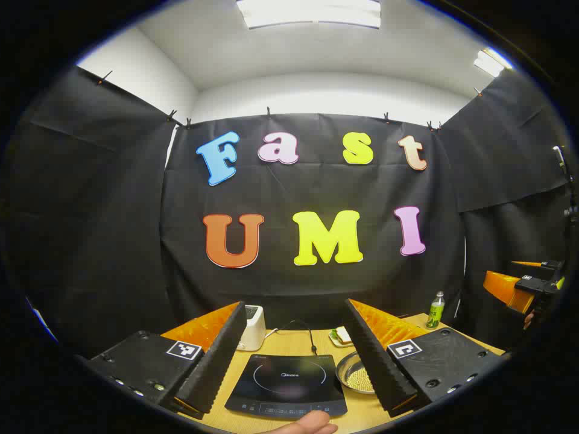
Q: Determine whether the white toaster at (251, 328) is positioned at a distance of less than 100 cm from the camera. Write 1 for yes and 0 for no.
A: 1
Q: What depth would a depth sensor at the camera report for the green bottle at (436, 310)? A rough figure will do. Use a full sentence.
A: The green bottle at (436, 310) lies at roughly 51 cm from the camera.
Q: Which is the far one, point (149, 264) or point (177, 160)? Use a full sentence.
A: Comparing how far point (149, 264) and point (177, 160) are from the camera, the farther is point (177, 160).
Q: Find the distance between point (203, 267) and the camera. A rough figure will do. Use a full sentence.
A: Point (203, 267) sits 86 cm from the camera.
Q: Which is nearer to the camera, would you say: point (155, 284) or point (236, 132)? Use a full sentence.
A: Comparing how far point (155, 284) and point (236, 132) are from the camera, the nearer is point (155, 284).
Q: Depth reading at point (379, 234)? A rough figure will do. Use a full sentence.
A: Relative to the camera, point (379, 234) sits at a depth of 90 cm.
Q: depth from camera for point (419, 167)
A rough figure will do. Use a full sentence.
A: From the lens, point (419, 167) is about 96 cm away.
